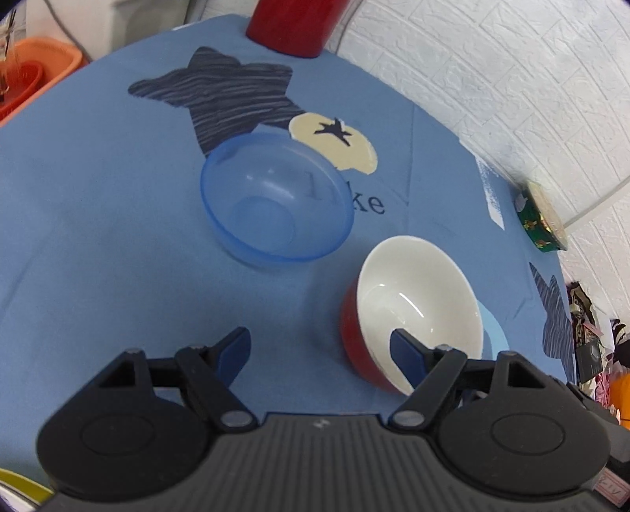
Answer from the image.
In this image, the depth of pixel (541, 206) is roughly 44.5cm.
Relative to the camera, pixel (479, 332) sits at a depth of 18.2cm.
The z-distance from the camera to pixel (113, 243) is 15.2cm.
The image puts pixel (104, 315) at a depth of 13.3cm.
Depth comparison of pixel (133, 364) and pixel (275, 85): the farther is pixel (275, 85).
From where the picture was taken, pixel (425, 183) is about 34.2cm away.
